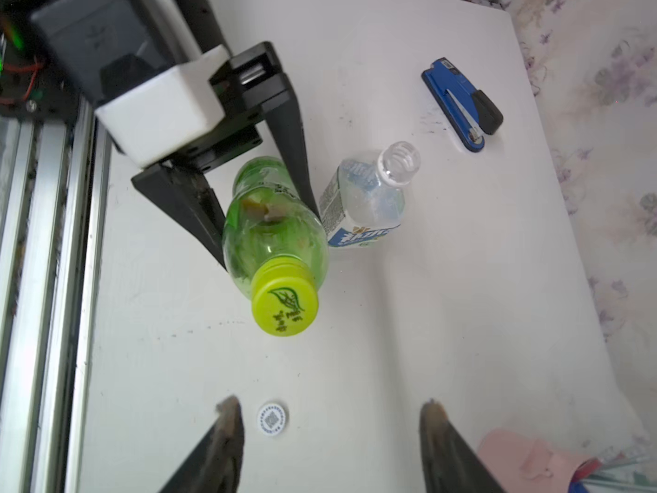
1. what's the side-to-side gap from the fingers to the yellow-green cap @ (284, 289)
Left 1.9 centimetres.
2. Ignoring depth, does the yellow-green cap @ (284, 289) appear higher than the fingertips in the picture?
Yes.
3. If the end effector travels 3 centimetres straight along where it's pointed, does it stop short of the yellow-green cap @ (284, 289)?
Yes.
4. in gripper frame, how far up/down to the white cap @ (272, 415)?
Down 21.7 centimetres.
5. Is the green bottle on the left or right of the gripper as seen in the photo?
Left.
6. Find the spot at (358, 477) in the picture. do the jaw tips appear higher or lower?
Higher.
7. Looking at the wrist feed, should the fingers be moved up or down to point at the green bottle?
Up.
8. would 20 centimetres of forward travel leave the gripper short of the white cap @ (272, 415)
No.
